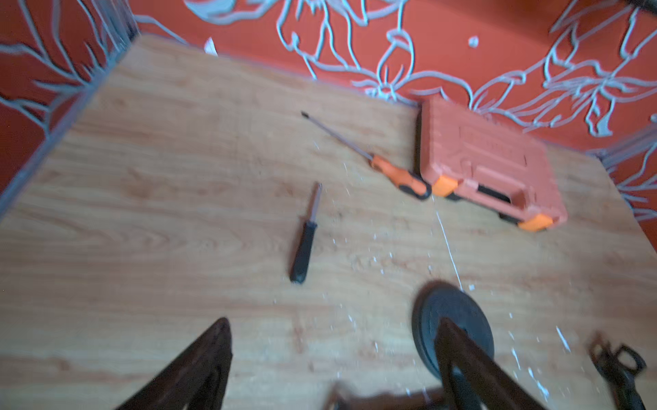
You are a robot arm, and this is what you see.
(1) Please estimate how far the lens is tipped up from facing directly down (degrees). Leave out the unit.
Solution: 30
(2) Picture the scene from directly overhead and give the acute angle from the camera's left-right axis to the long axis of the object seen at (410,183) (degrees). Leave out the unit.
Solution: 35
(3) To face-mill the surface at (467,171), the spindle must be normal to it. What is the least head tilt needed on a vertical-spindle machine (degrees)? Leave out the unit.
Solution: 4
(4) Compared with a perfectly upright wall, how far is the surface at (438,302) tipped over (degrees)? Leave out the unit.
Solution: 82
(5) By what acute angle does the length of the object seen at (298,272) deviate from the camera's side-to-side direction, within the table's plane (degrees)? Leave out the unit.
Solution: 79
